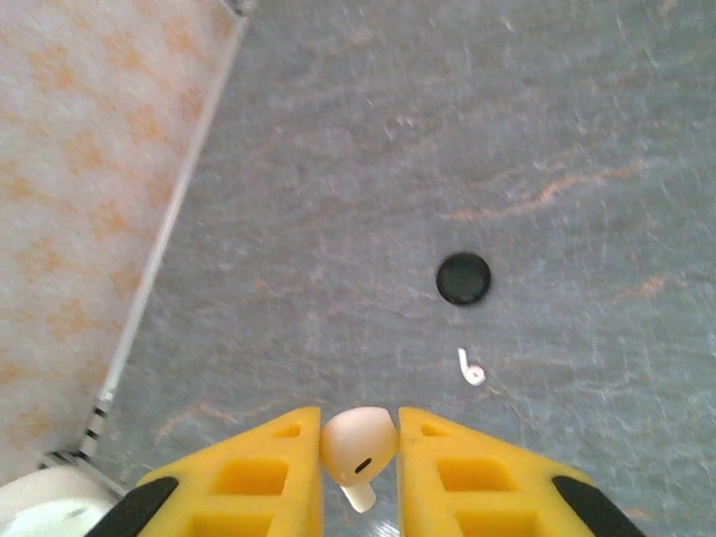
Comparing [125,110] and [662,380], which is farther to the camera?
[125,110]

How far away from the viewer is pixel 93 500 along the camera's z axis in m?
0.109

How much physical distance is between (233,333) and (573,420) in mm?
355

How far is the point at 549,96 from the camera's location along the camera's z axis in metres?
0.413

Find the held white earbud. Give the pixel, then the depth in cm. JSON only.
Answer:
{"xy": [358, 440], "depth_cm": 9.0}

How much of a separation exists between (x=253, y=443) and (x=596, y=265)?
0.361m

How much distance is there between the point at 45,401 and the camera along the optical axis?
1.874ft

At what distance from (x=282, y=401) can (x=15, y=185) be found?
15.43 inches

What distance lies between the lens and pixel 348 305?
44.8 cm

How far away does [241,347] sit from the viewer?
0.492 m

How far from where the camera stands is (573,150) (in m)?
0.393

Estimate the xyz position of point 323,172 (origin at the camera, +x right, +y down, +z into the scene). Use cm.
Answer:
(-4.4, -10.5, 50.1)

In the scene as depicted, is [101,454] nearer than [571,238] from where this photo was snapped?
No

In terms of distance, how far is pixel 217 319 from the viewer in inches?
20.30

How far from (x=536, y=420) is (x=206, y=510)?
352 millimetres

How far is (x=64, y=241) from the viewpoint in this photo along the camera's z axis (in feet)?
1.810

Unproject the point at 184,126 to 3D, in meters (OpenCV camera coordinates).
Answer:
(-0.275, -0.212, 0.669)

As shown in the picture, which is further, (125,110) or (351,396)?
(125,110)
